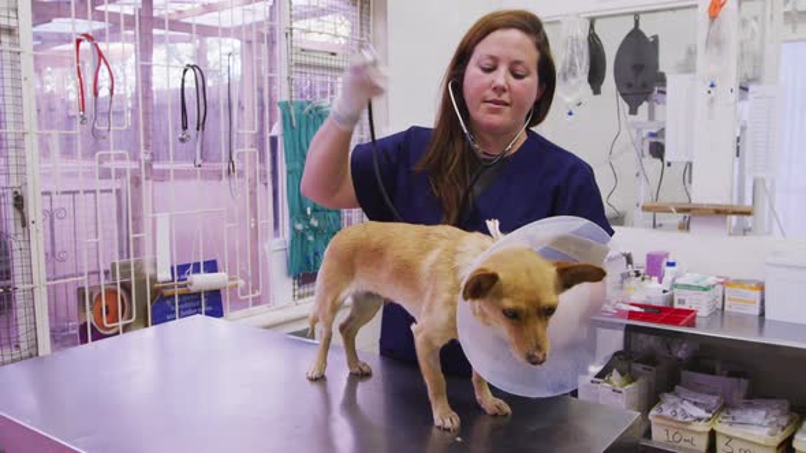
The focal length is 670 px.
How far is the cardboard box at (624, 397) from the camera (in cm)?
232.4
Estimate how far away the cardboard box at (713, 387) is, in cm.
237.1
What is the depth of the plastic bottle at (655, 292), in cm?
237.1
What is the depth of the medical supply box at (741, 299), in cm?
232.0
